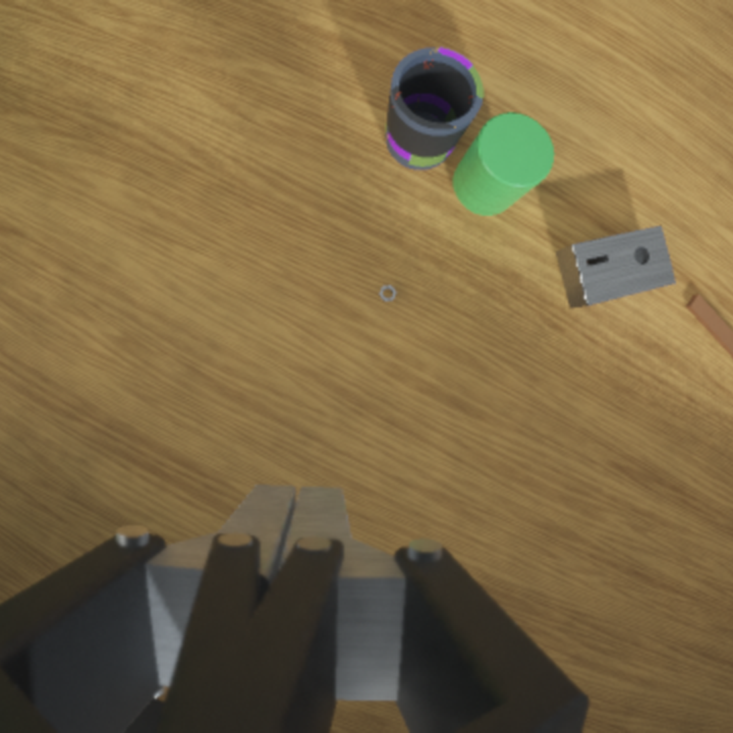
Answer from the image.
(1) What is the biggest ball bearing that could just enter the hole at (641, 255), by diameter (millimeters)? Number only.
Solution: 12
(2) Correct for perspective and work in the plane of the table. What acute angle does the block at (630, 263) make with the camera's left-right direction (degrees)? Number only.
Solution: 14
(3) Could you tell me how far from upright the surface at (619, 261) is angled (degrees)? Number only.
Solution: 90
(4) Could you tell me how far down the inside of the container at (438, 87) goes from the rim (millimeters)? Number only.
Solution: 82
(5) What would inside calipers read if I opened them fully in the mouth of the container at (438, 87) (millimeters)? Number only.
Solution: 42
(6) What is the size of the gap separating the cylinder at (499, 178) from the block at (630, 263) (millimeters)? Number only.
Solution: 44
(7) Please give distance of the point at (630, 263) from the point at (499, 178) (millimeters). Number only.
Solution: 117
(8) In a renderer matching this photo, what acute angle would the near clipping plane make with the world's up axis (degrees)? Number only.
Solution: 87
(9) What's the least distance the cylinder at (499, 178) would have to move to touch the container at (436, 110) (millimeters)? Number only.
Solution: 7
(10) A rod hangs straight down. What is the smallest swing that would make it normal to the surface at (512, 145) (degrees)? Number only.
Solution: 0
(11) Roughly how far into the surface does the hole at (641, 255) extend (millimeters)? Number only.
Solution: 8
